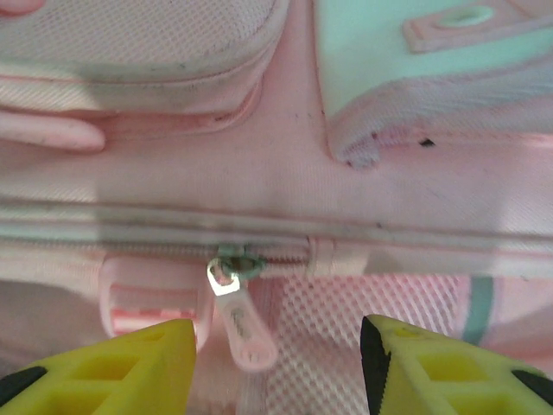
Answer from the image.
Give the depth of the spot at (63, 249) relative to the camera. Use inches. Digits only.
3.8

Tell which is farther away: the spot at (362, 258) or the spot at (456, 321).
spot at (456, 321)

Please determine how far apart the spot at (209, 384) and the spot at (429, 255) are. Use inches. Digits only.
3.4

Let me know the depth of the spot at (505, 308). Use inches. Digits only.
4.9

